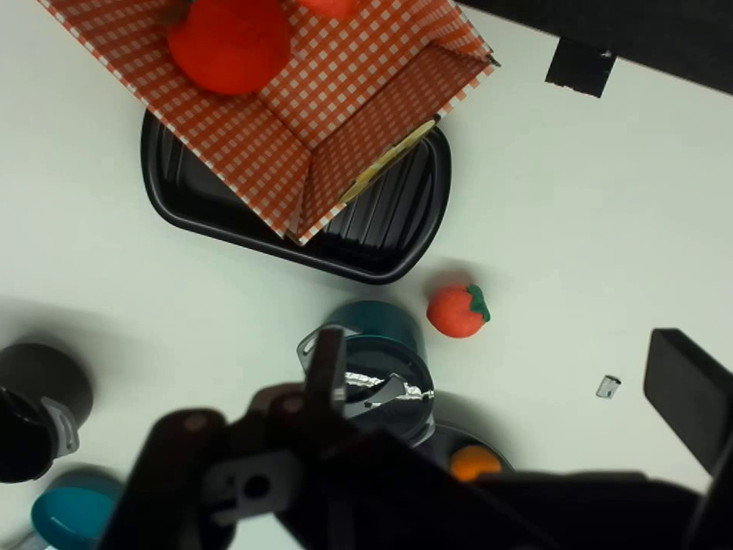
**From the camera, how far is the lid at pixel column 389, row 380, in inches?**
Somewhere near 18.8in.

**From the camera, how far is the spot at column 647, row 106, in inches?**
Somewhere near 18.3in.

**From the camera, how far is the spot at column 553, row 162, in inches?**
Somewhere near 19.2in.

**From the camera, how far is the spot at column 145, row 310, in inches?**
Somewhere near 22.3in.

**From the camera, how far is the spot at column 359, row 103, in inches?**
Somewhere near 17.5in.

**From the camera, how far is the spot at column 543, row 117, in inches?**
Somewhere near 18.6in.

